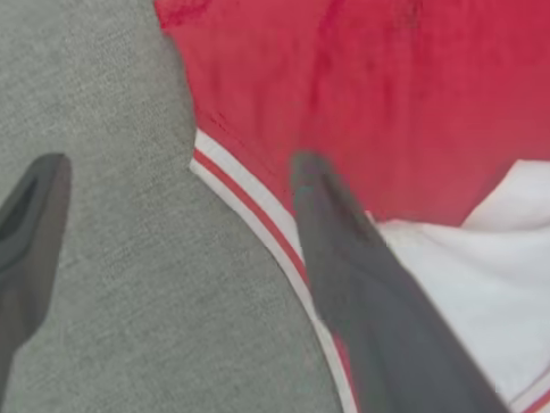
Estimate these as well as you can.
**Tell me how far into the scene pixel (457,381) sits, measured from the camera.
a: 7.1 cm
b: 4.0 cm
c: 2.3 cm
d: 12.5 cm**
a

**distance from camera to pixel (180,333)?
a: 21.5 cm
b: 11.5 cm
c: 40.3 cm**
a

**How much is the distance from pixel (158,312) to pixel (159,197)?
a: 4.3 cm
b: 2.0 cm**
a

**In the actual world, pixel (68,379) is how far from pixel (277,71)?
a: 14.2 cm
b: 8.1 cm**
a

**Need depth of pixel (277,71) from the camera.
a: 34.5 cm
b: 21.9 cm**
b

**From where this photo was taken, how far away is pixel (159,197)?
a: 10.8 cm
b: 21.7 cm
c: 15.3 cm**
b

